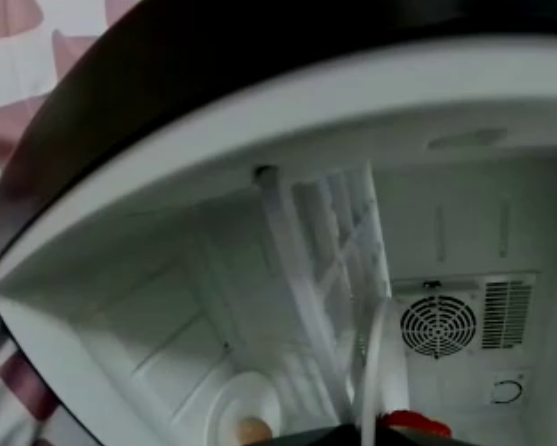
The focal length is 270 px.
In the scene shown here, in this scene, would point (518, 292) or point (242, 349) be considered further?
point (242, 349)

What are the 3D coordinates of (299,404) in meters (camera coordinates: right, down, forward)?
(0.018, 0.272, 0.349)

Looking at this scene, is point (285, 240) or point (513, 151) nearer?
point (285, 240)

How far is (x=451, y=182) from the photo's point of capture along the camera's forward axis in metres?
0.193

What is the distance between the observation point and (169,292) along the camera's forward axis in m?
0.265

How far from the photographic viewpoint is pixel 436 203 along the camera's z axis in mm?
202

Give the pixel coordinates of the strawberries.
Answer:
[413, 423]

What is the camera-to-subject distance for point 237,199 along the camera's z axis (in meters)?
0.287

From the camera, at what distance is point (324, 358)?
0.088m

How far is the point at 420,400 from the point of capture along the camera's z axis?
0.835ft

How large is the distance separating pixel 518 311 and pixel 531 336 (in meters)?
0.040

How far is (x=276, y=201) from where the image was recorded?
0.267ft

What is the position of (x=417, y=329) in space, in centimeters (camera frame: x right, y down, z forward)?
(13.5, 10.3, 22.6)

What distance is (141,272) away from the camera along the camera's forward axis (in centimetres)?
24.3

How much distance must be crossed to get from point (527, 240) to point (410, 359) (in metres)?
0.179

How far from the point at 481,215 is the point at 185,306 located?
0.970 ft

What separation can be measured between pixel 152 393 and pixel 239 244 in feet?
0.563
